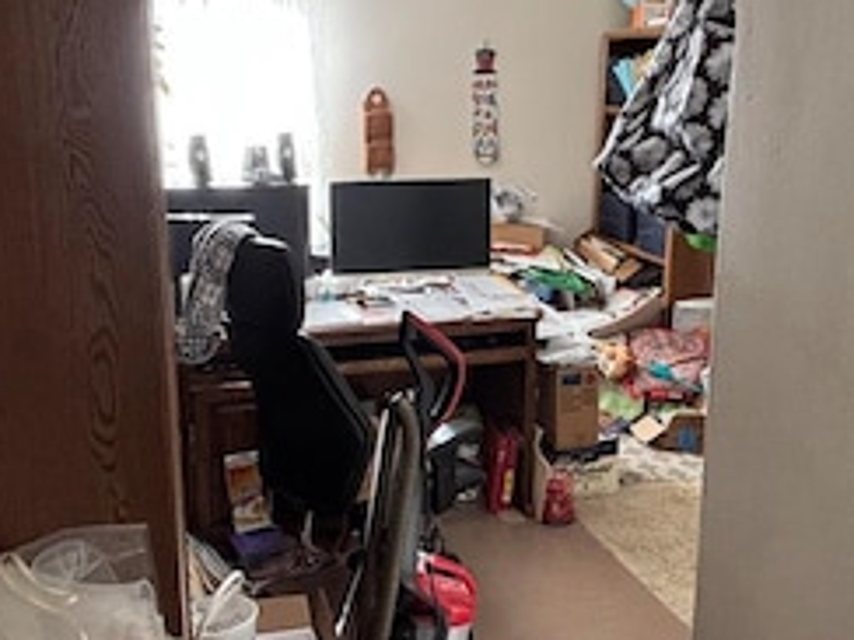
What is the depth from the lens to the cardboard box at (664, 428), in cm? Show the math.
Opposite edges: (632, 430), (705, 430)
Physical span parallel to the image plane ≈ 29.5 cm
Span in the image = 705 − 632 = 73 px
Focal length ≈ 880 px
Distance = focal length × physical span ÷ span in the image = 880 × 29.5 ÷ 73 = 355.6 cm
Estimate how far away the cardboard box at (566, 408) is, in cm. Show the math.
Opposite edges: (569, 362), (569, 454)
Physical span parallel to the image plane ≈ 33.6 cm
Span in the image = 454 − 362 = 92 px
Distance = focal length × physical span ÷ span in the image = 880 × 33.6 ÷ 92 = 321.4 cm
